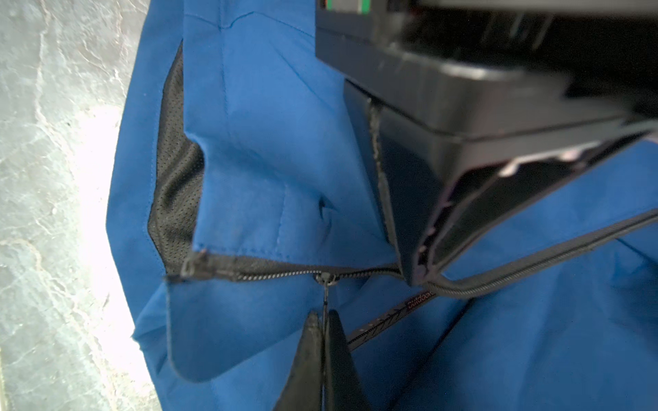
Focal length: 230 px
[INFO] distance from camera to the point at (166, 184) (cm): 13
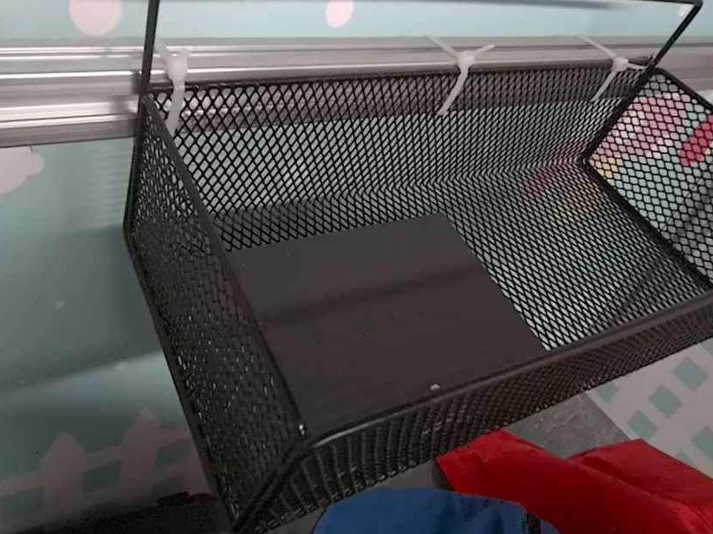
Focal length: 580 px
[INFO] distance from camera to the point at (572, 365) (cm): 24
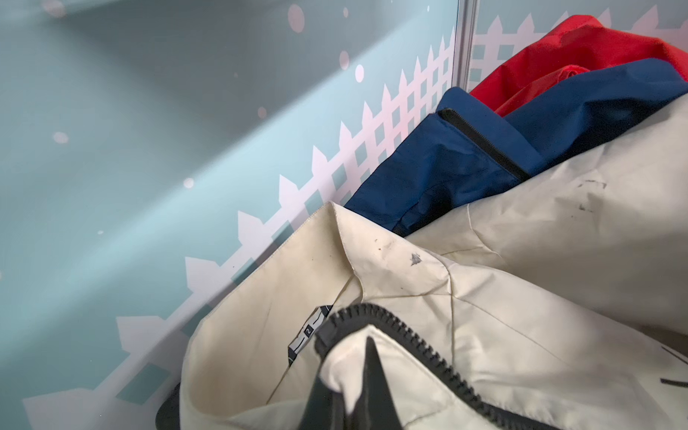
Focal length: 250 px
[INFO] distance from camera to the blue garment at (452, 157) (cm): 22
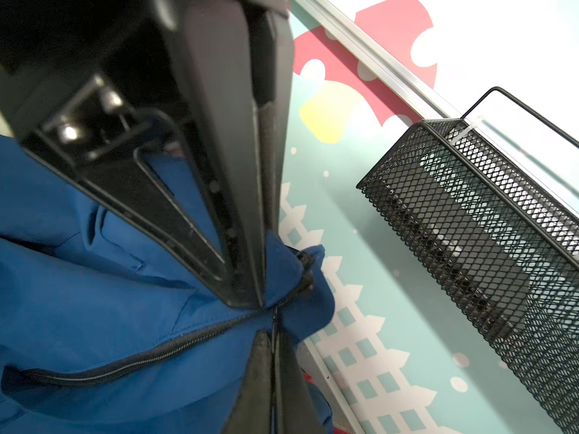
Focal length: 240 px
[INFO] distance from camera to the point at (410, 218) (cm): 25
